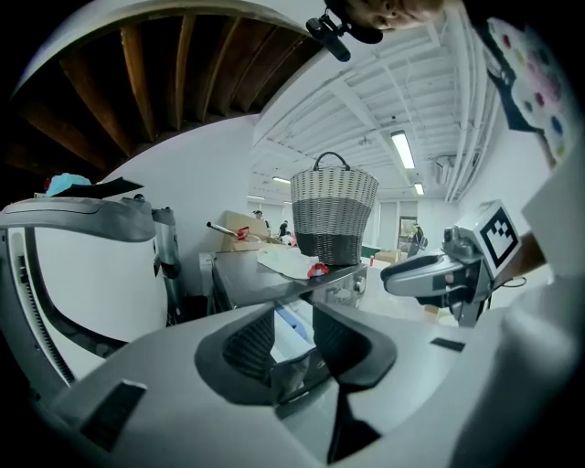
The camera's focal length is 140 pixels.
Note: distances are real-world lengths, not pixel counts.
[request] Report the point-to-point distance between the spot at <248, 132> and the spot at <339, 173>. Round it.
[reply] approximately 172cm
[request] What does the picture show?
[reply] A fisheye view past black gripper jaws shows a two-tone woven basket by a metal table in a white-walled workspace, with other robotic equipment nearby.
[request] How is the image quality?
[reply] The image is bright in the middle but somewhat soft, with strong fisheye distortion and dark corners.
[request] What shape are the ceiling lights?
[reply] Long, thin rectangles
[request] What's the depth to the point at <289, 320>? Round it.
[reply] approximately 30cm
